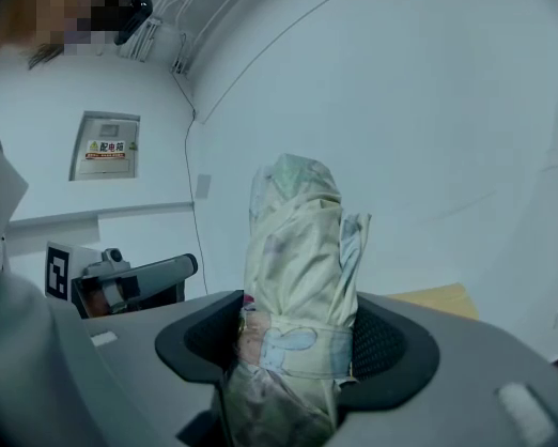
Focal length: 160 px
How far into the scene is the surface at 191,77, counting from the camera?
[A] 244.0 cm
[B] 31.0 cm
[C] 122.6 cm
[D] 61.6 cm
[C] 122.6 cm
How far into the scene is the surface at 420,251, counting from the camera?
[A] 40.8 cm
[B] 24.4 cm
[A] 40.8 cm
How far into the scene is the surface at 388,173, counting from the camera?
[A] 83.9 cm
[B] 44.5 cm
[B] 44.5 cm
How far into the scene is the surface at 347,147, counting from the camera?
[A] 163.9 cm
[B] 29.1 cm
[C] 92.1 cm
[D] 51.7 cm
[D] 51.7 cm
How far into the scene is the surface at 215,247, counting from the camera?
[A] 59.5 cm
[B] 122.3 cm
[B] 122.3 cm
